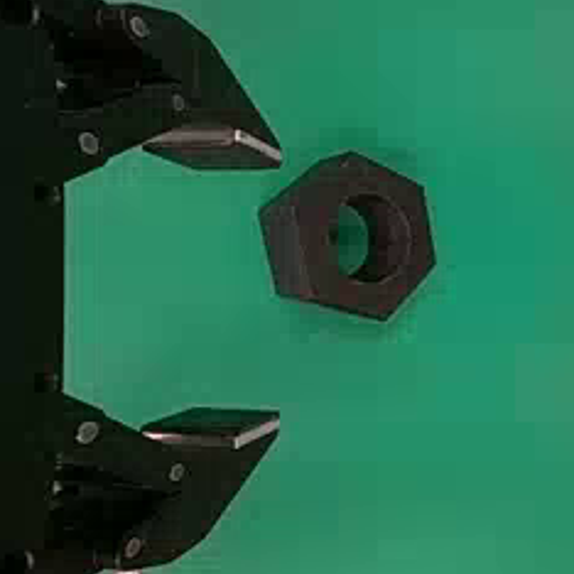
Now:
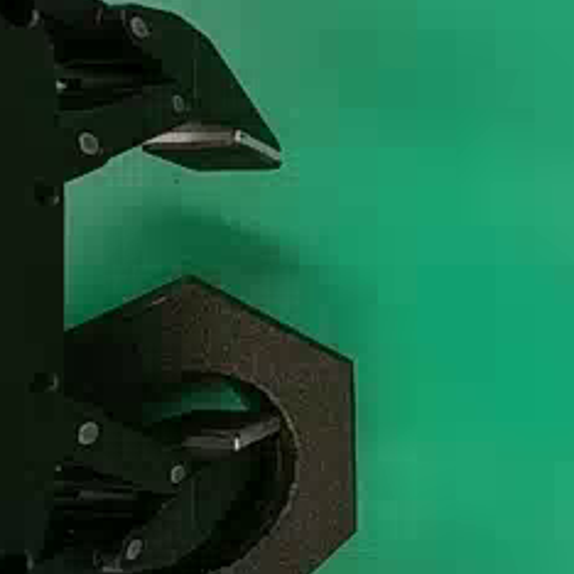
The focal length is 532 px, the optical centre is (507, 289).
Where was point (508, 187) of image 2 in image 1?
[481, 101]
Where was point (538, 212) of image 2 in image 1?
[500, 117]
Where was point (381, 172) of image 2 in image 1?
[405, 97]
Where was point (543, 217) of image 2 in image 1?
[504, 120]
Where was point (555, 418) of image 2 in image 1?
[515, 248]
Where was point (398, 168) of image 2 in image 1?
[414, 93]
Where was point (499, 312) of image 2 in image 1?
[478, 183]
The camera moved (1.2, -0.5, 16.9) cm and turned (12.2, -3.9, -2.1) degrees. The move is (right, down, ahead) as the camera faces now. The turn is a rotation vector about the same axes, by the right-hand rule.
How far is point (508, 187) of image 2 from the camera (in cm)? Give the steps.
In image 1: (481, 101)
Lens distortion: small
Without the rotation = (481, 101) rotated by (-12.2, 3.9, 2.1) degrees = (522, 221)
Disparity in y = 221 - 187 = 34 px
Pixels from centre = 221 - 289 = -68 px
Depth = (focal length × move down - pixels from centre × move ahead) / disparity = (532 × (-0.5) - (-68) × 16.9) / 34 = (-266 - (-1149.2)) / 34 = 883.2 / 34 = 26.0 cm
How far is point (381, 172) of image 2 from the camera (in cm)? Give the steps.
In image 1: (405, 97)
Lens distortion: small
Without the rotation = (405, 97) rotated by (-12.2, 3.9, 2.1) degrees = (451, 216)
Disparity in x = 451 - 381 = 70 px
Pixels from centre = 451 - 507 = -56 px
Depth = (focal length × move right - pixels from centre × move ahead) / disparity = (532 × 1.2 - (-56) × 16.9) / 70 = (638.4 - (-946.4)) / 70 = 1584.8 / 70 = 22.6 cm
